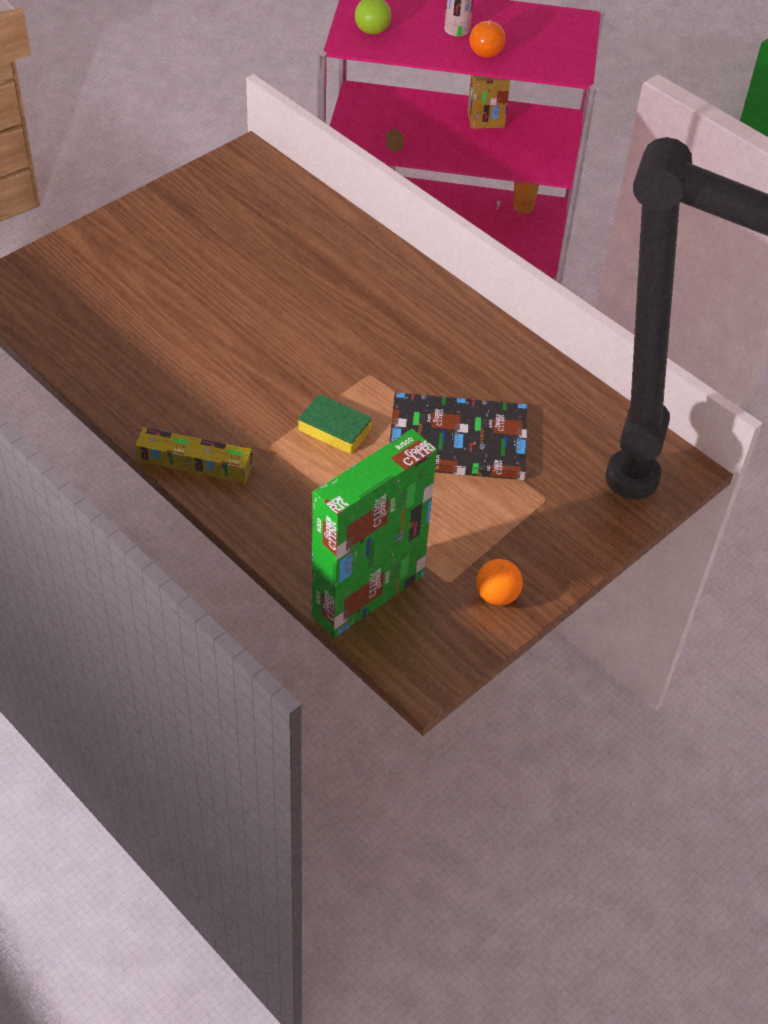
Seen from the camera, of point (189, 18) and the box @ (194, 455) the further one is point (189, 18).
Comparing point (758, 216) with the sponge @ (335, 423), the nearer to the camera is point (758, 216).
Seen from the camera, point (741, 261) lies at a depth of 3.44 meters.
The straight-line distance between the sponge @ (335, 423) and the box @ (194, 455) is 0.25 meters.
